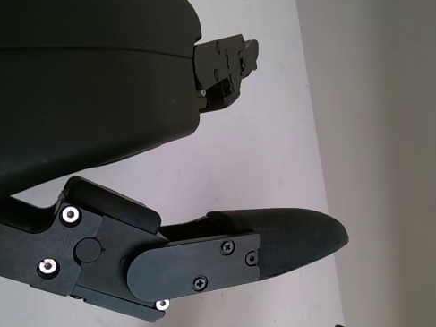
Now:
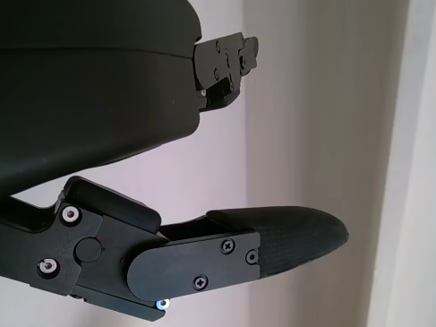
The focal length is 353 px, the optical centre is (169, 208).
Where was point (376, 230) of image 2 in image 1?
out of view
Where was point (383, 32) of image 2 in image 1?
out of view
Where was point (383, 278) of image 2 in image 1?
out of view
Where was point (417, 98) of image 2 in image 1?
out of view
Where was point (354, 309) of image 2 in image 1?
out of view
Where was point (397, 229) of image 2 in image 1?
out of view
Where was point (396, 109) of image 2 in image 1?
out of view
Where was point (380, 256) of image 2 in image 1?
out of view
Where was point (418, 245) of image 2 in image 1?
out of view
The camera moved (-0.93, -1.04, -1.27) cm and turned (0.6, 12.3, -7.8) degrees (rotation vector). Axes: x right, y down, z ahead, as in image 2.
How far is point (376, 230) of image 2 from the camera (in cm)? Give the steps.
Same point in image 1: out of view, so can't triangulate
Estimated depth ~ 48.3 cm
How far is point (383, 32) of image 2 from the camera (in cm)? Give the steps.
Same point in image 1: out of view, so can't triangulate
Estimated depth ~ 39.7 cm
